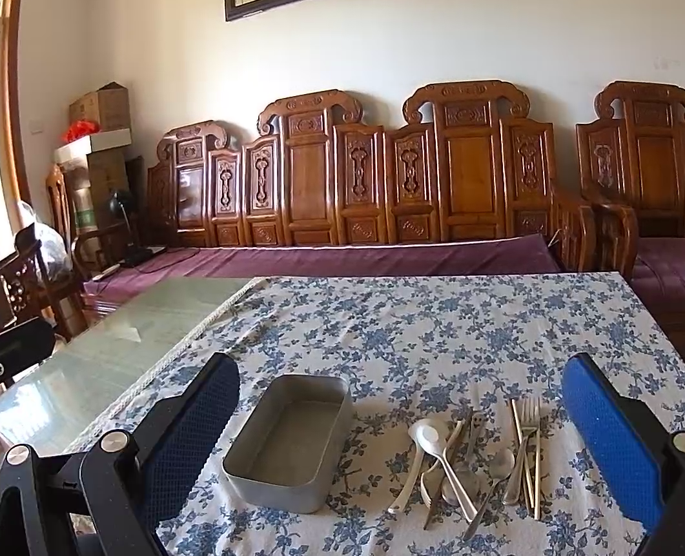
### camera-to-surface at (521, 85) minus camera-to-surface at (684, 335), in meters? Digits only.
0.55

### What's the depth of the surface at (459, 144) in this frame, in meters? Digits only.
1.49

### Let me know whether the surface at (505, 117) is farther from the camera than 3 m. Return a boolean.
False

